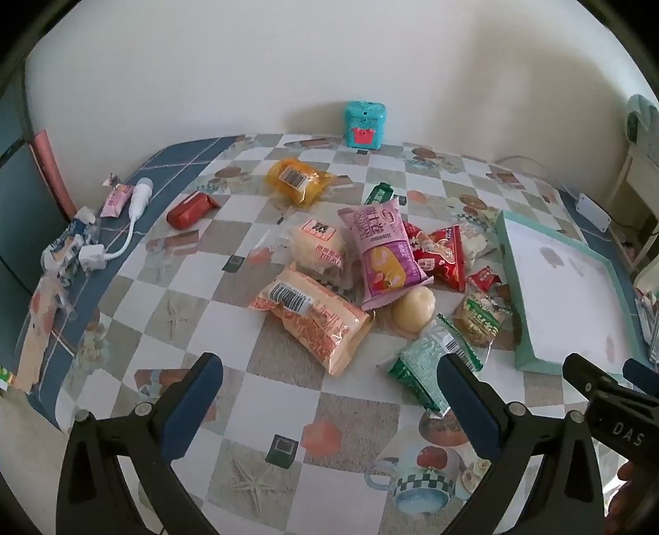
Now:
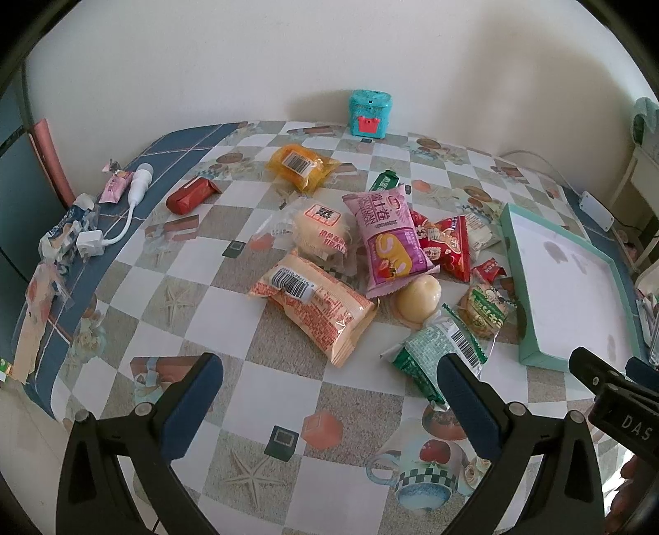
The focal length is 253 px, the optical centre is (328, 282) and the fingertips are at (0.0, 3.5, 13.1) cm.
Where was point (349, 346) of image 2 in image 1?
[346, 357]
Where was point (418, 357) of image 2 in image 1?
[413, 367]
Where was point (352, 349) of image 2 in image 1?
[349, 360]
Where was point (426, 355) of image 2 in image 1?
[421, 365]
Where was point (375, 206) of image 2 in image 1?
[369, 220]
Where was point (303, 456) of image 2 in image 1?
[303, 463]
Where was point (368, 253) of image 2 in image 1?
[363, 267]
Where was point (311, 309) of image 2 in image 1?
[309, 322]
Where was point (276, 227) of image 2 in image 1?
[274, 242]
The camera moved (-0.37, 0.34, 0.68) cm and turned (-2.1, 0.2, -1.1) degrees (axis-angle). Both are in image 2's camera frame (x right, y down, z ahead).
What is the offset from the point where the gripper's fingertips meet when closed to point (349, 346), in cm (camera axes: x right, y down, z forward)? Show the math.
Same point in image 1: (346, 357)
Lens distortion: small
Corrected for the turn = (346, 357) rotated by (2.1, -0.2, 1.1) degrees = (344, 347)
Disparity in x = 344 - 349 = -5 px, too small to triangulate
Depth ≈ 19.0 cm
Right of the camera = (x - centre x) * depth / focal length = (349 - 328) * 19.0 / 253 = 1.6 cm
Down from the camera = (y - centre y) * depth / focal length = (346 - 282) * 19.0 / 253 = 4.8 cm
Offset = (right, down, depth) - fingertips = (1.6, 4.8, 19.0) - (0.0, 3.5, 13.1) = (1.6, 1.3, 5.9) cm
Between the fingers? no
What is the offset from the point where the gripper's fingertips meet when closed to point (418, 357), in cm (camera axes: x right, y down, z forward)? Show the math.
Same point in image 1: (413, 367)
Lens distortion: small
Corrected for the turn = (413, 367) rotated by (2.1, -0.2, 1.1) degrees = (410, 358)
Disparity in x = 410 - 418 = -8 px, too small to triangulate
Depth ≈ 16.9 cm
Right of the camera ≈ 6.5 cm
Down from the camera ≈ 5.4 cm
Offset = (right, down, depth) - fingertips = (6.5, 5.4, 16.9) - (0.0, 3.5, 13.1) = (6.5, 1.9, 3.8) cm
Between the fingers? no
